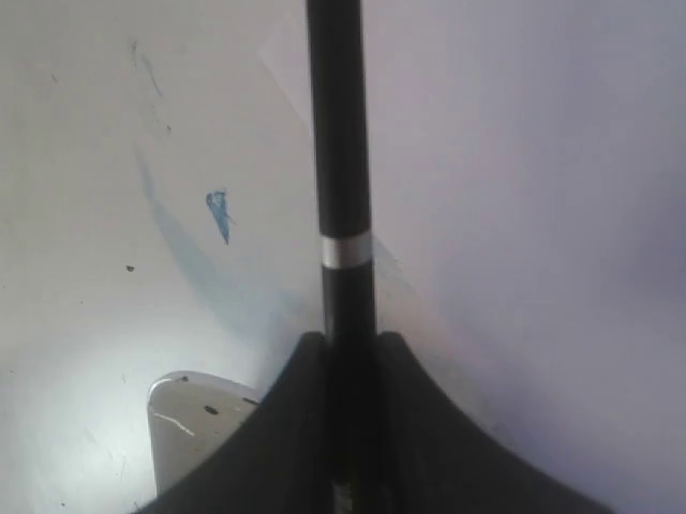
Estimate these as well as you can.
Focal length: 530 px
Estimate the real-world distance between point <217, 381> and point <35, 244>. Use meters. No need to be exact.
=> Somewhere around 0.16 m.
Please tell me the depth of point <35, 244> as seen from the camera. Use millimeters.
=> Depth: 288 mm.
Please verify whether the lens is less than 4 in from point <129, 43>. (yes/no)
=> No
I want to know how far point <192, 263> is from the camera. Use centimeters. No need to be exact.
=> Looks like 20 cm.
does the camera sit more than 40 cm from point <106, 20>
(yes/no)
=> No
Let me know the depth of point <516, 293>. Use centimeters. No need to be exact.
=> 12 cm, roughly.
